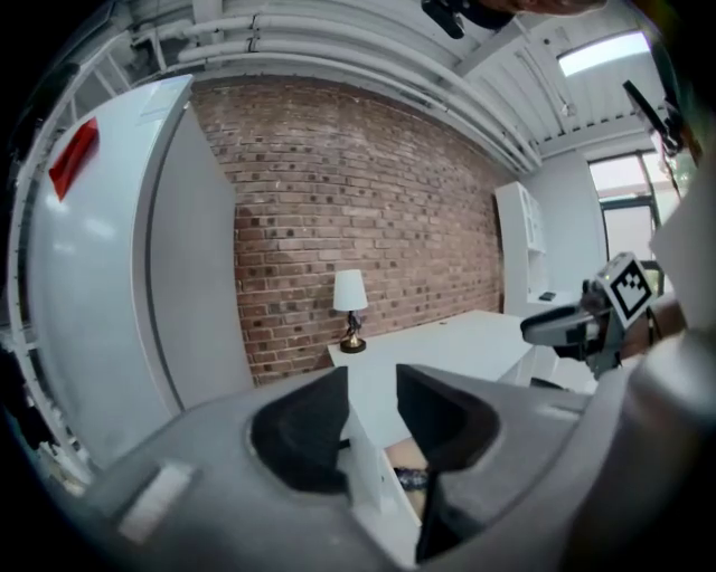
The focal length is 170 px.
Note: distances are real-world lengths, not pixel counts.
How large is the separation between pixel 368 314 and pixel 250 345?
24.25 inches

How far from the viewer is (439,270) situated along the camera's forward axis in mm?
1103

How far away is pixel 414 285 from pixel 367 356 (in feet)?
1.76

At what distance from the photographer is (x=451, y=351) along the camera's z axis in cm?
66.2

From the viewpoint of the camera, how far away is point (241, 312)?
65.8 centimetres

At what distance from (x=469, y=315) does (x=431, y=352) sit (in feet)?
2.22

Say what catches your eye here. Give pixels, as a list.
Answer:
- umbrella [413,479]

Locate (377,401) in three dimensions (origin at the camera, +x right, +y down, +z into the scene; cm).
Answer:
(3.3, 33.8, 41.6)

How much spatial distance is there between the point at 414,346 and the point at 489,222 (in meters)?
1.46

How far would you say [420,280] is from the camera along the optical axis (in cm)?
103.9

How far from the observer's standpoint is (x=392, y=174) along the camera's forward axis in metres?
0.94

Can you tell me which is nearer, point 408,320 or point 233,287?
point 233,287

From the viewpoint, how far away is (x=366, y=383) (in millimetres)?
504

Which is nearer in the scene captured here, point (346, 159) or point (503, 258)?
point (346, 159)

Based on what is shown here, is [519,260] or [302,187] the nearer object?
[302,187]

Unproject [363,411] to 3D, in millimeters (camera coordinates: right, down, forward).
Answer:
(-7, 343, 379)

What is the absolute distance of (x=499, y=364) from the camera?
1.617 ft

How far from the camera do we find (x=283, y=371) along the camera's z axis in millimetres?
733
